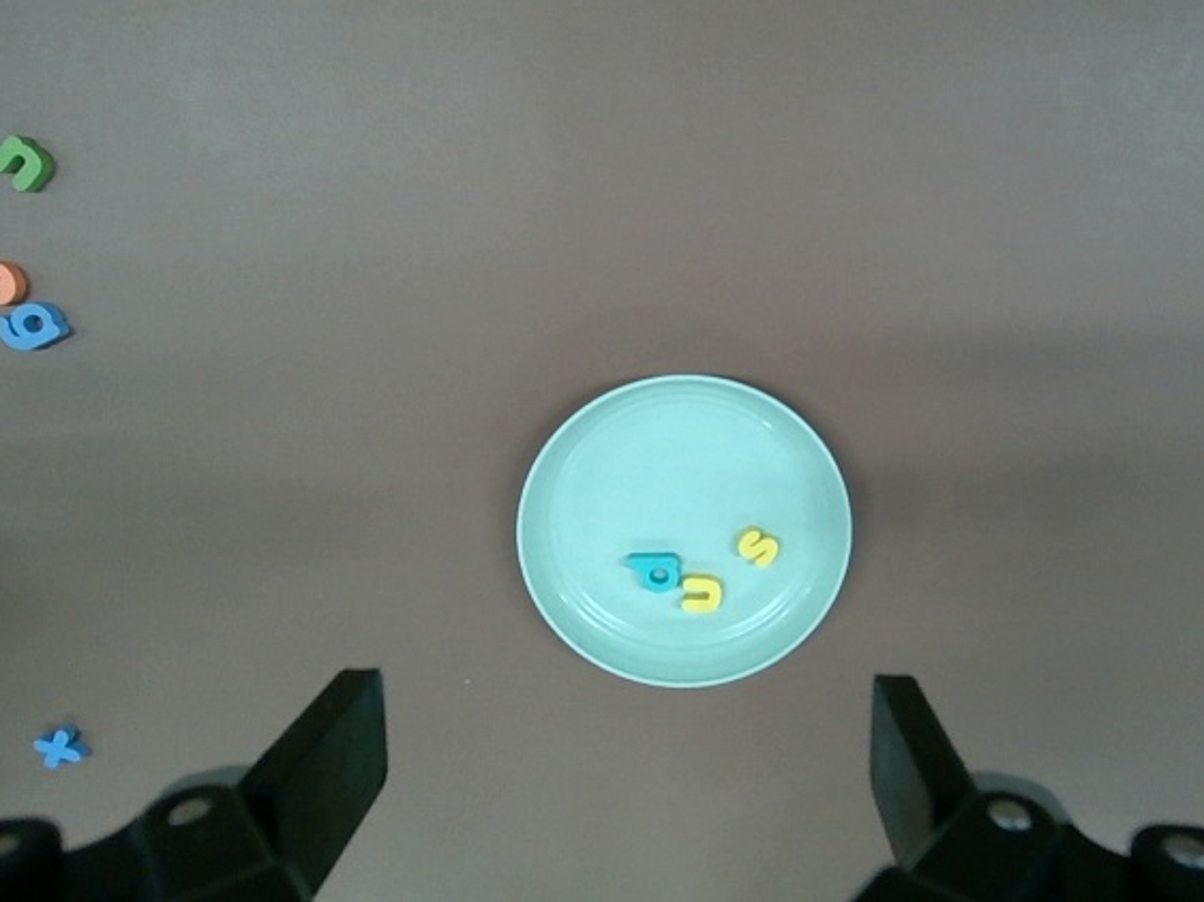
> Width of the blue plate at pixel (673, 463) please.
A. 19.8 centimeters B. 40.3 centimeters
A
